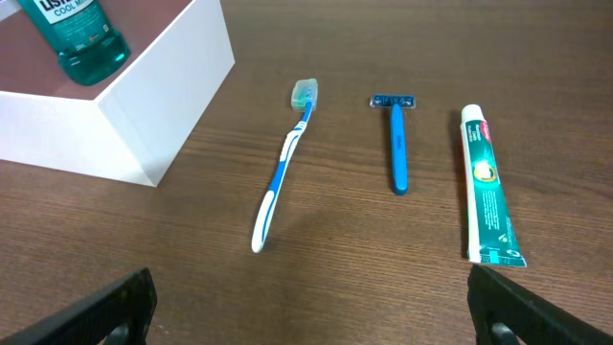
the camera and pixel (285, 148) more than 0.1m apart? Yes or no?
yes

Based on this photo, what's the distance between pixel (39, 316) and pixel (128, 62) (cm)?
about 29.9cm

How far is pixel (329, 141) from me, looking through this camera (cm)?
about 28.9cm

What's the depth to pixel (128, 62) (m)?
about 0.387m

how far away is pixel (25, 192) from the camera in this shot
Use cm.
about 27.3cm

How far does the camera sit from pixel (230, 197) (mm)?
about 256mm

